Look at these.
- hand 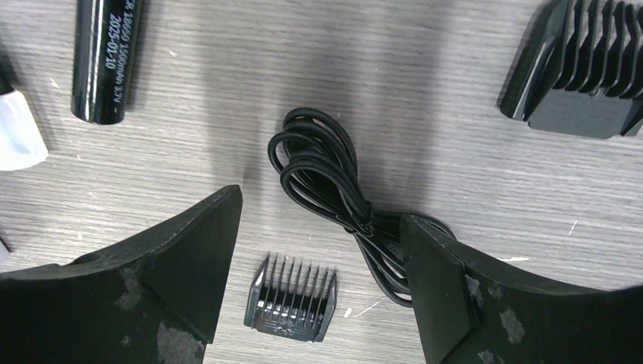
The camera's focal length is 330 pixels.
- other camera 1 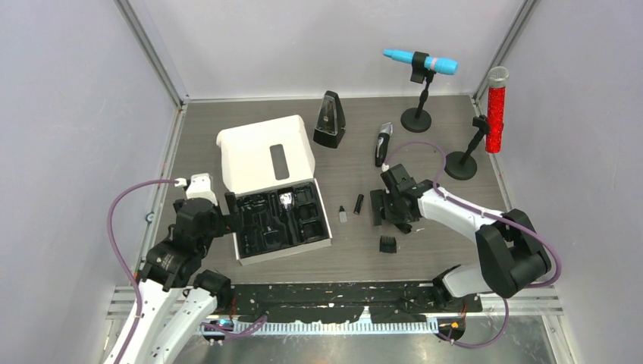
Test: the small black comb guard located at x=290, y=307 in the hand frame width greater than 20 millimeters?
yes
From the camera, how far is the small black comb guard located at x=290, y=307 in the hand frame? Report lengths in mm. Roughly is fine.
188 millimeters
